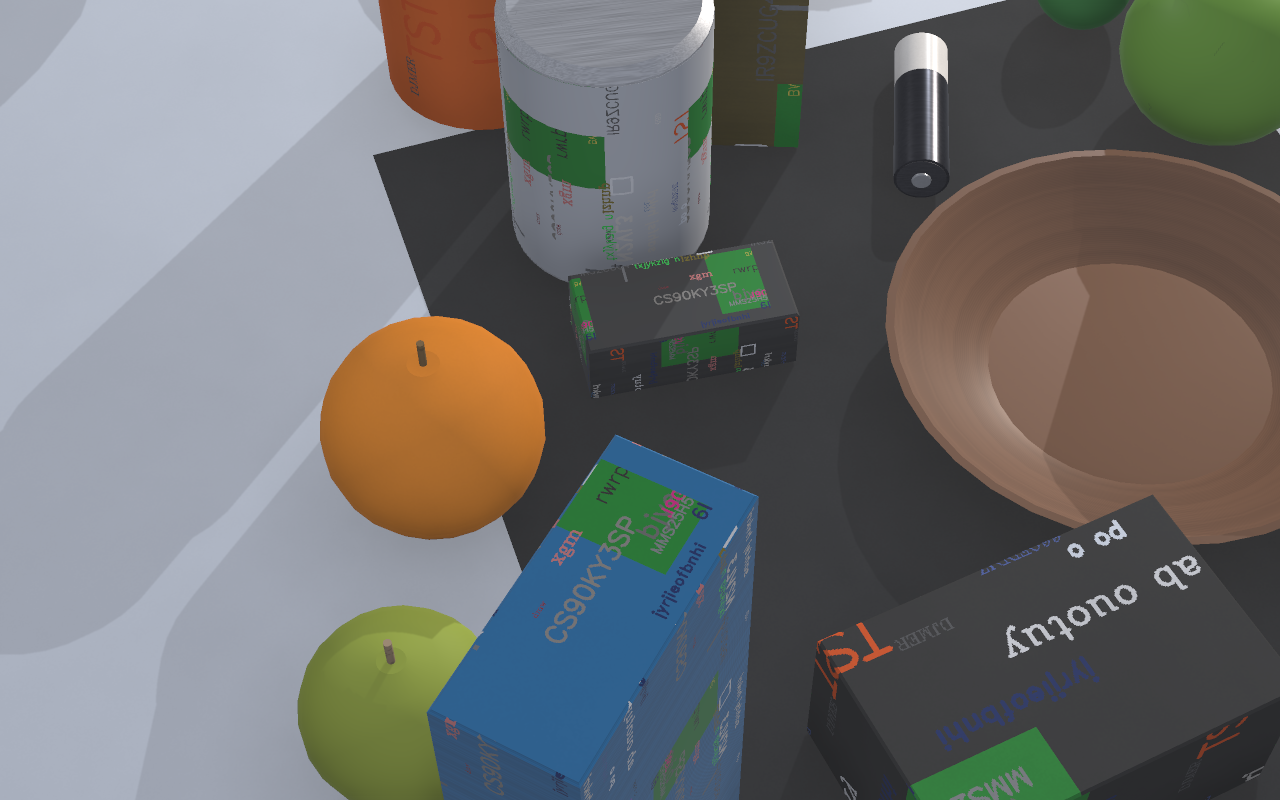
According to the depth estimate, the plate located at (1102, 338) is 0.708 meters from the camera.
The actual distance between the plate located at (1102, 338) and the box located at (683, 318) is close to 0.152 meters.
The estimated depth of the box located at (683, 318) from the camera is 0.686 meters.
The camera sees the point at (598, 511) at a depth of 0.468 meters.
